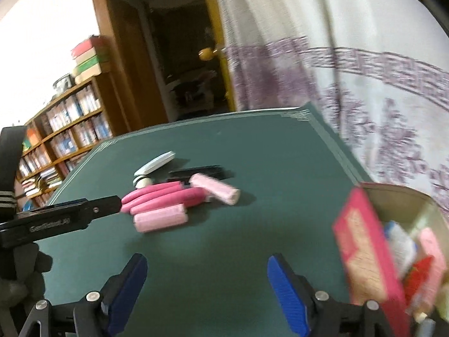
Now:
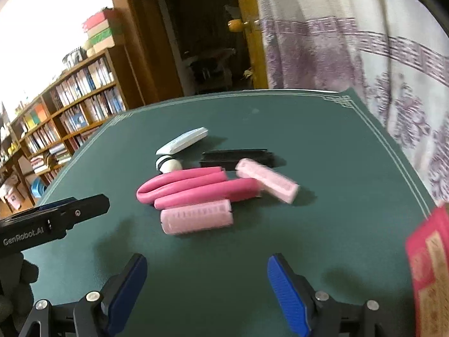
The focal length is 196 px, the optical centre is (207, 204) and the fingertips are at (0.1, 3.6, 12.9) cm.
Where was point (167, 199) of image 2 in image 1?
[140, 207]
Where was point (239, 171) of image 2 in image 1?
[192, 183]
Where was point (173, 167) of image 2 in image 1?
[146, 184]
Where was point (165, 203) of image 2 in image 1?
[138, 210]
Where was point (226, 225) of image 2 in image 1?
[182, 223]
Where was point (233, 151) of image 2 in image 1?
[193, 169]
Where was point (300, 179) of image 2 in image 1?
[242, 186]
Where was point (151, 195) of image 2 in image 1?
[128, 205]
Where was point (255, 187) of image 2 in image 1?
[203, 194]
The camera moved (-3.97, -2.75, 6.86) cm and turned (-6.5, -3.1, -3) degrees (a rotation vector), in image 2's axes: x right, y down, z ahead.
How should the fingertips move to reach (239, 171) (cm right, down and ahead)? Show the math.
Match in image 1: (192, 183)
Lens distortion: small
Without the rotation = (192, 183) rotated by (6.5, 3.1, 3) degrees = (204, 160)
Shift in x = 204 - 239 = -35 px
Pixels from centre = 204 - 207 = -3 px
Depth = (focal length * move right - pixels from centre * move ahead) / shift = (196 * (-3.97) - (-3) * 6.86) / (-35) = (-778.12 - (-20.58)) / (-35) = -757.54 / (-35) = 21.6 cm
Right of the camera = (x - centre x) * depth / focal length = (239 - 207) * 21.6 / 196 = 3.5 cm
Down from the camera = (y - centre y) * depth / focal length = (171 - 204) * 21.6 / 196 = -3.6 cm
Offset = (right, down, depth) - fingertips = (3.5, -3.6, 21.6) - (0.1, 3.6, 12.9) = (3.4, -7.2, 8.7) cm
Would closing now pinch that exact spot? no
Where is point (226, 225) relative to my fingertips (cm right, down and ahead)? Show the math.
Match in image 1: (182, 223)
Lens distortion: small
Without the rotation = (182, 223) rotated by (6.5, 3.1, 3) degrees = (192, 200)
Shift in x = 192 - 226 = -34 px
Pixels from centre = 192 - 207 = -15 px
Depth = (focal length * move right - pixels from centre * move ahead) / shift = (196 * (-3.97) - (-15) * 6.86) / (-34) = (-778.12 - (-102.9)) / (-34) = -675.22 / (-34) = 19.9 cm
Right of the camera = (x - centre x) * depth / focal length = (226 - 207) * 19.9 / 196 = 1.9 cm
Down from the camera = (y - centre y) * depth / focal length = (225 - 204) * 19.9 / 196 = 2.1 cm
Offset = (right, down, depth) - fingertips = (1.9, 2.1, 19.9) - (0.1, 3.6, 12.9) = (1.8, -1.5, 7.0) cm
Would closing now pinch that exact spot? no
